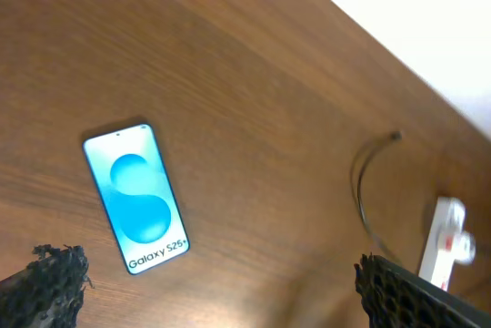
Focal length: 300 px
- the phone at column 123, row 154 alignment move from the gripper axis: left: 4.5 inches / down: 2.3 inches
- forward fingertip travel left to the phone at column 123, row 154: 8.8 inches
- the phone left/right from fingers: left: 4.5 inches
